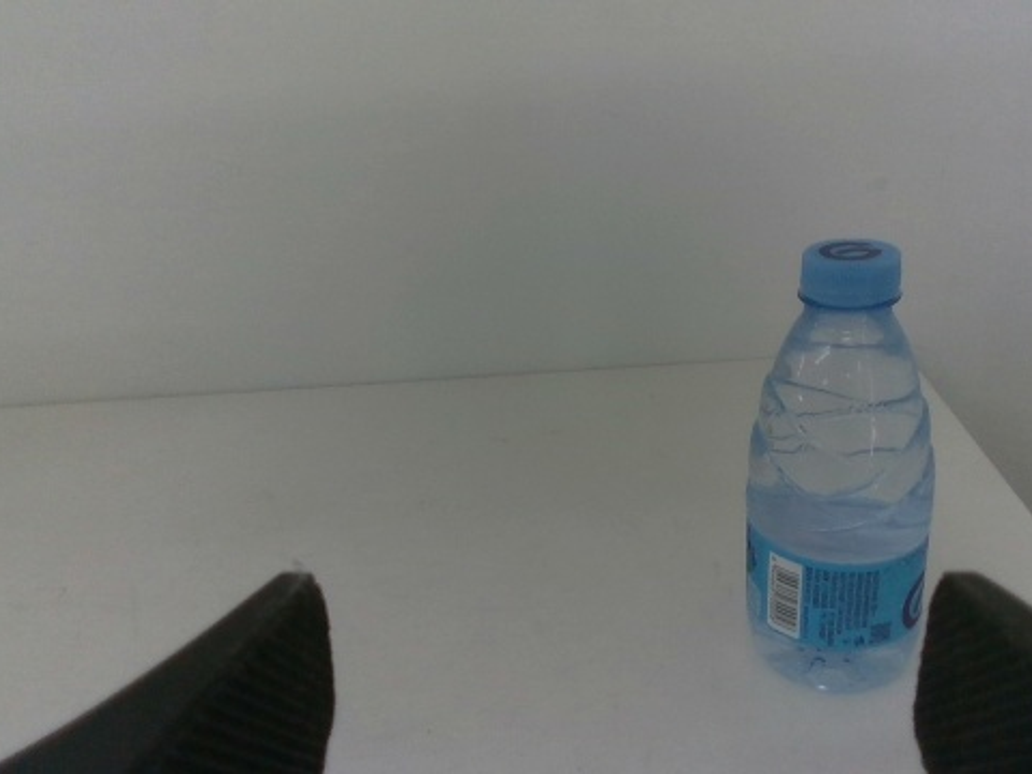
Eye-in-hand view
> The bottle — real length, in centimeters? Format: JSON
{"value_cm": 16.6}
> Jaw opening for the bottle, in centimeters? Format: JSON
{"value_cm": 6.3}
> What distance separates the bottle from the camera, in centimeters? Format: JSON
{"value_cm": 33.5}
